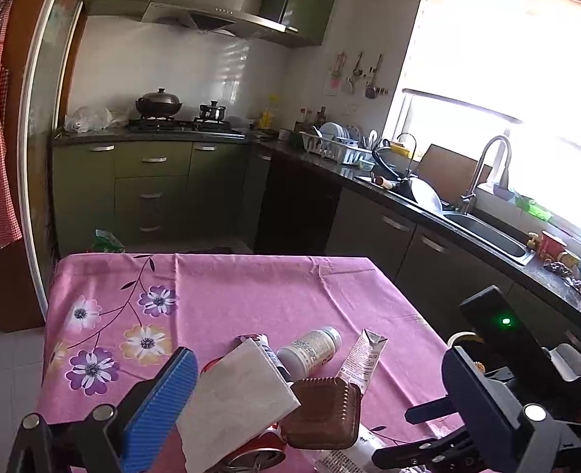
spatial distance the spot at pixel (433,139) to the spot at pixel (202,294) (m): 1.65
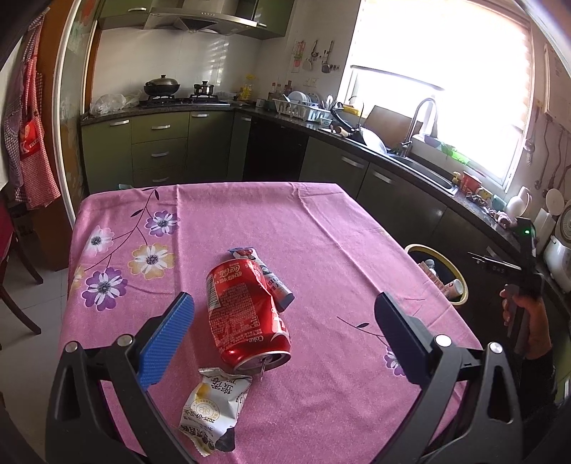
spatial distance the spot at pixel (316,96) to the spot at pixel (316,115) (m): 0.37
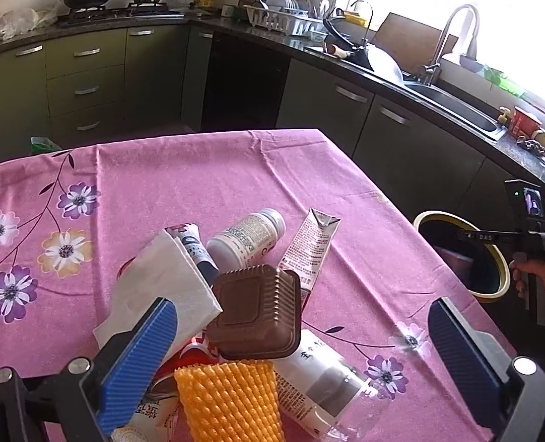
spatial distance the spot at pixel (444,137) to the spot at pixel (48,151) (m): 1.70
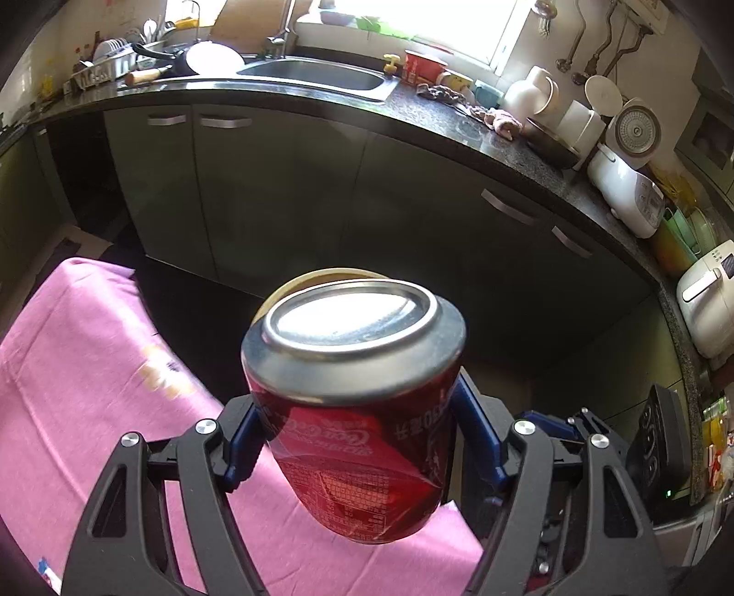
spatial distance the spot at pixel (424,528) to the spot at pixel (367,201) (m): 0.57
